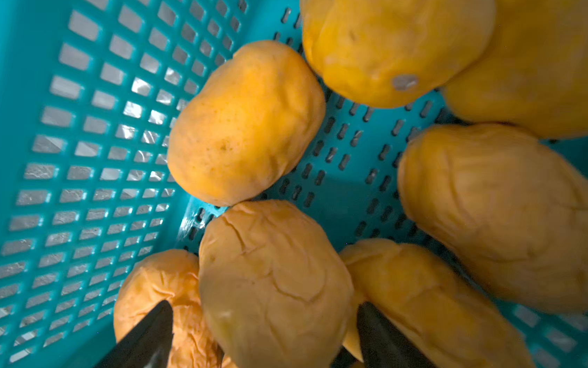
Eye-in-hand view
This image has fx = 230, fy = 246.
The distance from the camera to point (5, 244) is seventy-seven millimetres.
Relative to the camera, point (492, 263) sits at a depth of one hundred one millimetres.
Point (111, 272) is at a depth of one hundred thirty-three millimetres.
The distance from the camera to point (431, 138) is one hundred ten millimetres.
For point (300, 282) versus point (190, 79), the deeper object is point (190, 79).
